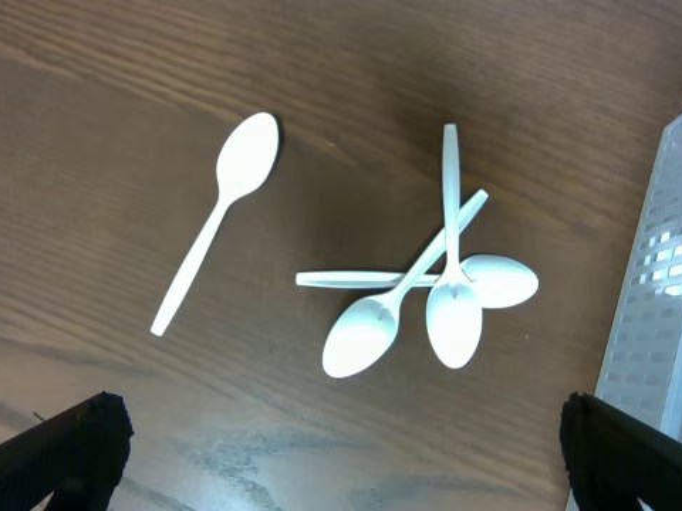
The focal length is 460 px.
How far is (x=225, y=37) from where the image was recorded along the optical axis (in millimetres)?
353

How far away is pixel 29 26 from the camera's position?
34.9 cm

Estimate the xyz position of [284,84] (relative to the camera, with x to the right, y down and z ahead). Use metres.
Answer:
(-0.042, -0.129, 0.347)

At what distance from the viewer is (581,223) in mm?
334

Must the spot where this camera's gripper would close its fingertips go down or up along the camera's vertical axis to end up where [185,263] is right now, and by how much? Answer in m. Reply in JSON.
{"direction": "up", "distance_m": 0.028}

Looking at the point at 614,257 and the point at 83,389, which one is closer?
the point at 83,389

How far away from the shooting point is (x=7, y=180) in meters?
0.33

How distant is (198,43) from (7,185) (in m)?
0.17

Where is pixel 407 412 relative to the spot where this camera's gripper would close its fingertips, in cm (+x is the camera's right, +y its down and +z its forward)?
(4.5, 7.0, 21.0)

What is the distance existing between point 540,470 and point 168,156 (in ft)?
1.10

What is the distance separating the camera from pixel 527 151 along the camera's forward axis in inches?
13.52

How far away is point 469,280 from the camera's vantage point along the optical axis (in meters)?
0.31

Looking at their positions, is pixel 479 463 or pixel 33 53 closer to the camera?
pixel 479 463

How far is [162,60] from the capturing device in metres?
0.35

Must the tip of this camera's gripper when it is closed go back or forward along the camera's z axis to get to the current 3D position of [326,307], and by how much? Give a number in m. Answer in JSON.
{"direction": "forward", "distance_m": 0.221}

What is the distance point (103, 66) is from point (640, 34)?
42.1cm

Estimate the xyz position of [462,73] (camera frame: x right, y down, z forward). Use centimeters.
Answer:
(9.3, -14.0, 35.4)

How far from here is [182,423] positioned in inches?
11.75

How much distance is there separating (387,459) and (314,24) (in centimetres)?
32.2

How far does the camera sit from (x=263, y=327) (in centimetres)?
31.2

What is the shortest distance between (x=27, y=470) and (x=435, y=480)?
27.9 centimetres

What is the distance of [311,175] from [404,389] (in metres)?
0.16

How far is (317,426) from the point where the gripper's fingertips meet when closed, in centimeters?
22.1

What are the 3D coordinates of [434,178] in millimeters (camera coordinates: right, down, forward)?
(68, -56, 337)
